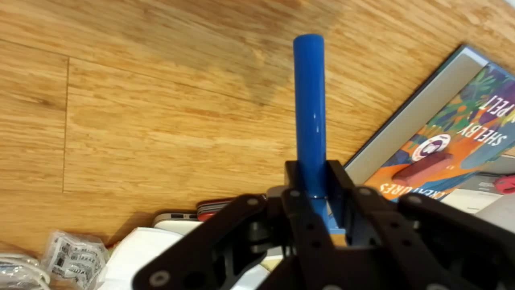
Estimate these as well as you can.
**Question:** wondering how long the blue marker near (310, 101) is
(A) 87 mm
(B) 172 mm
**Answer:** (A) 87 mm

**Question:** The blue marker near (310, 101): how wide, in millimeters?
**Answer:** 16 mm.

**Question:** distance camera the blue marker near (310, 101)
(A) 86 mm
(B) 47 mm
(C) 156 mm
(D) 285 mm
**Answer:** (C) 156 mm

